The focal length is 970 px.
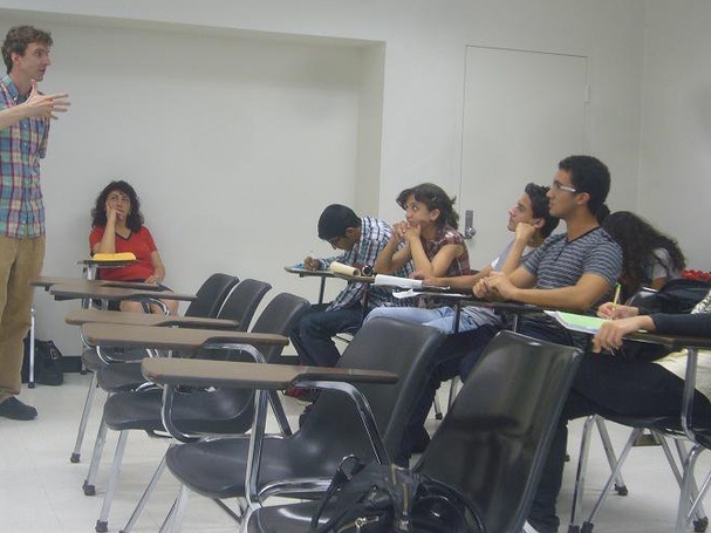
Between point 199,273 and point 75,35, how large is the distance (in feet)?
5.55

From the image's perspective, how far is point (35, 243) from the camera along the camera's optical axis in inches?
176

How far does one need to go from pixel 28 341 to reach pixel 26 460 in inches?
80.8

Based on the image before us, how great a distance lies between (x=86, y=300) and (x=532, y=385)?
2760 mm

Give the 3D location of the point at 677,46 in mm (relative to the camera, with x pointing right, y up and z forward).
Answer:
(2136, 1461, 6482)

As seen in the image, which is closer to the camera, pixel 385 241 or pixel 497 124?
pixel 385 241

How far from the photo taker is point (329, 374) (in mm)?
1972

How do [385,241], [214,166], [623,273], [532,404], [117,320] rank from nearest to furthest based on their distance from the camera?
[532,404] < [117,320] < [623,273] < [385,241] < [214,166]

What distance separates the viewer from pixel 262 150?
6.43 meters

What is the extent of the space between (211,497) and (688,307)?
1876 mm

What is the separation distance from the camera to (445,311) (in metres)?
4.17

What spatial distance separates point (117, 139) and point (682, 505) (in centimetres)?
442

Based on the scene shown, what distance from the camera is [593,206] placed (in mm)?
3488

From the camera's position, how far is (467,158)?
649 cm

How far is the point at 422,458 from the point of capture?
2.07 m

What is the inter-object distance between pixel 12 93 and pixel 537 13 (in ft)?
12.2

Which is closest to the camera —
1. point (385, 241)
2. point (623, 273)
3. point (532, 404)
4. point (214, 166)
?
point (532, 404)

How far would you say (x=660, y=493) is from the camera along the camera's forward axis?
12.5 feet

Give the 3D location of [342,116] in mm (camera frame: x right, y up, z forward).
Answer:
(-88, 1024, 6610)

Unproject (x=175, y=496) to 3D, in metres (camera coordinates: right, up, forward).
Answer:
(-0.64, -0.81, 3.42)

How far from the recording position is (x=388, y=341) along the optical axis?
2.22m

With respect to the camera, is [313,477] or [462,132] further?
[462,132]

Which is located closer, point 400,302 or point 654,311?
point 654,311
